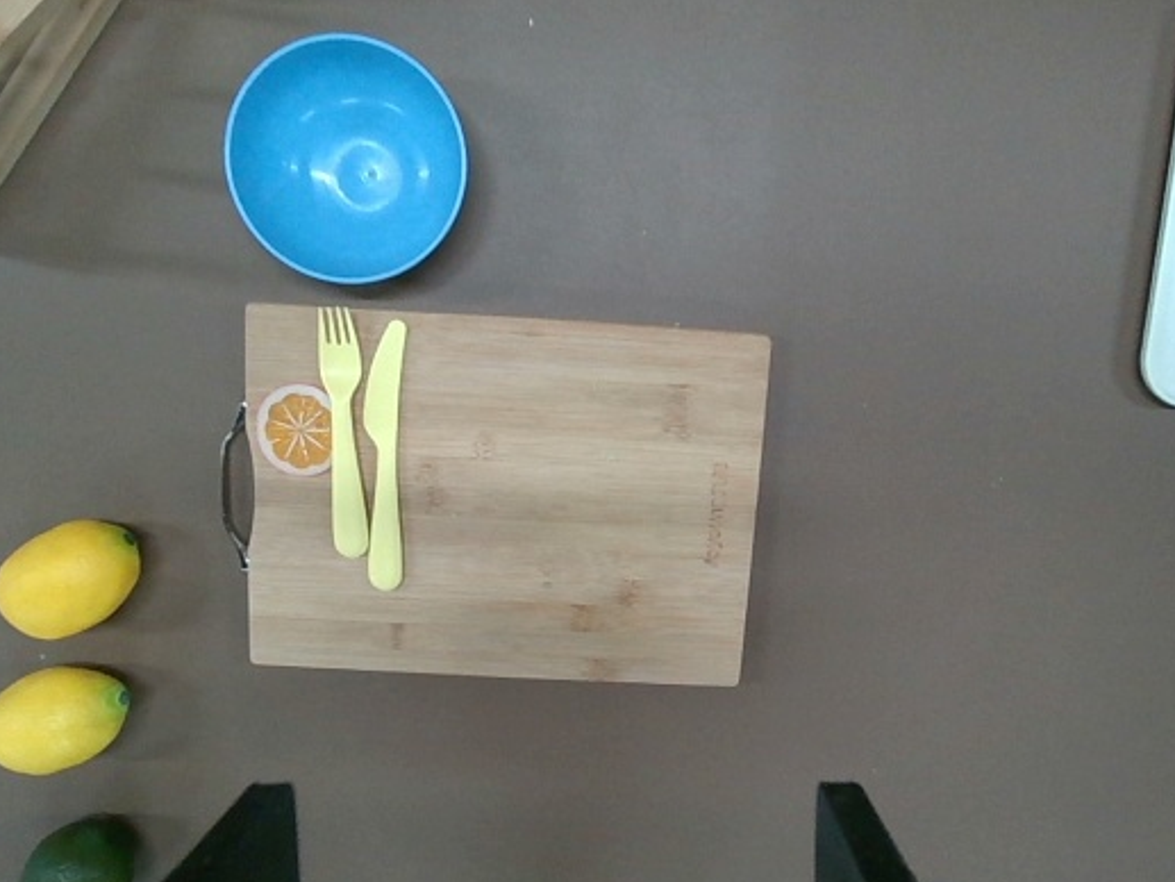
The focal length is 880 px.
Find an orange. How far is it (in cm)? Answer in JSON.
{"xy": [292, 437], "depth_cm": 55.6}
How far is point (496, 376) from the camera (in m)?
0.557
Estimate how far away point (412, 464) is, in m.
0.564
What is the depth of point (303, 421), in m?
0.554
